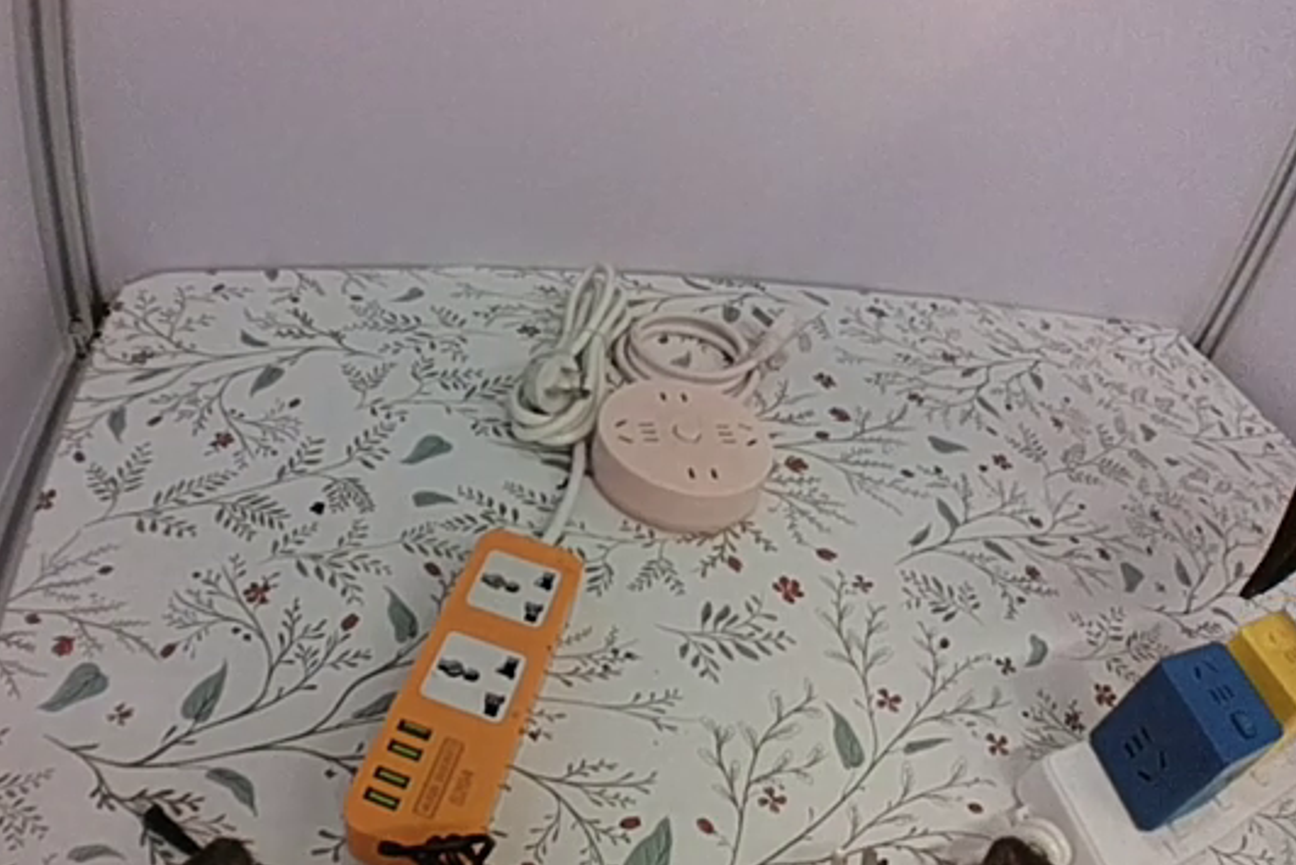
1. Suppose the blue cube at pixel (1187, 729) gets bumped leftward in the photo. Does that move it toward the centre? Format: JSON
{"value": "yes"}
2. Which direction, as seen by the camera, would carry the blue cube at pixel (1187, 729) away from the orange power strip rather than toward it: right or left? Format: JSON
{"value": "right"}
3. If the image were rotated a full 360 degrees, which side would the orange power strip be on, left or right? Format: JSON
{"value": "left"}
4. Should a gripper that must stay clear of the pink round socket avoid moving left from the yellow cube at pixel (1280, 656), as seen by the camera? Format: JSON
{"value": "yes"}
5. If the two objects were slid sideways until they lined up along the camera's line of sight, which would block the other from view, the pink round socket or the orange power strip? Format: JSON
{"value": "the orange power strip"}
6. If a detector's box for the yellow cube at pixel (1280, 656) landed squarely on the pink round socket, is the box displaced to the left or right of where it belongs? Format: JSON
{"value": "left"}
